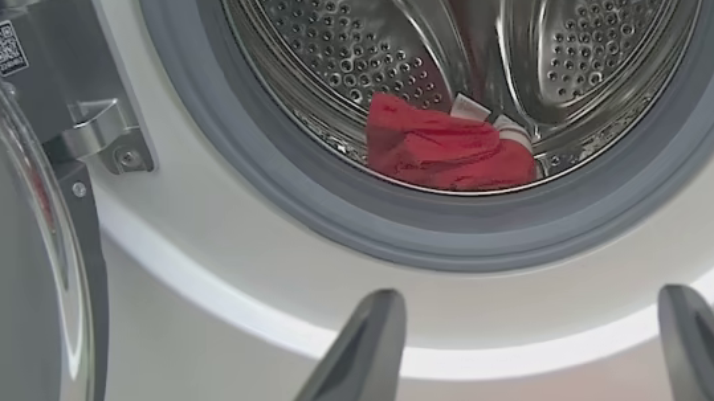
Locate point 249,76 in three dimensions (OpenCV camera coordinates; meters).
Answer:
(-0.058, -0.068, 0.389)

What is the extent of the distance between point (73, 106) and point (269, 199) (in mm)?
104

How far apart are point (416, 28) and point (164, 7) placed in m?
0.352

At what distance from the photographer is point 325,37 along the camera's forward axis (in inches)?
24.65

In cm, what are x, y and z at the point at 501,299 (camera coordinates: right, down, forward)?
(9.1, 6.5, 40.4)

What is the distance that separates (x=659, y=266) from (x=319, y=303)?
0.713ft

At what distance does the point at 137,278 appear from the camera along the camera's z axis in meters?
0.401

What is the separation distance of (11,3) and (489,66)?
459 mm

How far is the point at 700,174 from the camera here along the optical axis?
34.8cm

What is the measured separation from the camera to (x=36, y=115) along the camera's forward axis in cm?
31.8

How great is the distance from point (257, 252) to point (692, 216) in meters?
0.264

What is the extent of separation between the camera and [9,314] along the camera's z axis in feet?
0.836

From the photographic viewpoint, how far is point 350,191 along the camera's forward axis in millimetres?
399

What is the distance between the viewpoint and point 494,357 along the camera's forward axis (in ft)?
1.369

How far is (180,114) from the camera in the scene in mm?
373

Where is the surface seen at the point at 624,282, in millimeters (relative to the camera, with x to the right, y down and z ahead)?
(169, 54, 388)

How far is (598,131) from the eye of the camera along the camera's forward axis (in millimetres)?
418
